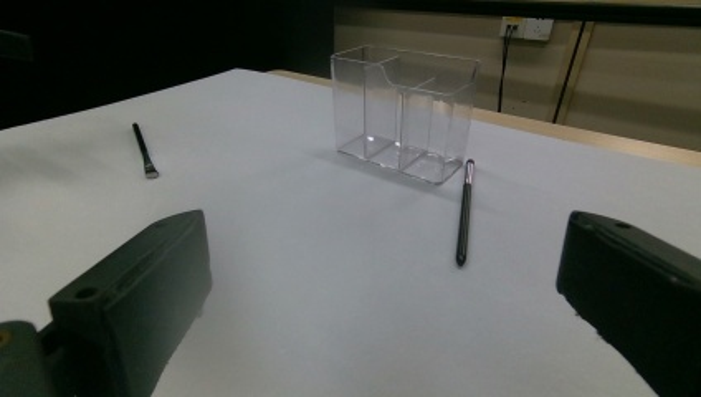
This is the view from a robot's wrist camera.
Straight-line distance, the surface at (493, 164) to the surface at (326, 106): 25 centimetres.
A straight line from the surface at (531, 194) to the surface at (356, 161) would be 17 centimetres long.
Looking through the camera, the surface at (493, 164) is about 36 centimetres away.
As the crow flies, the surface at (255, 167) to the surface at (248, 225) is 10 centimetres.
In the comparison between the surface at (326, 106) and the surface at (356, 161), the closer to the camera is the surface at (356, 161).
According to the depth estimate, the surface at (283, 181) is 35 centimetres from the camera.
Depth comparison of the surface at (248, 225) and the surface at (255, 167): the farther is the surface at (255, 167).
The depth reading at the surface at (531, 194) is 31 centimetres.
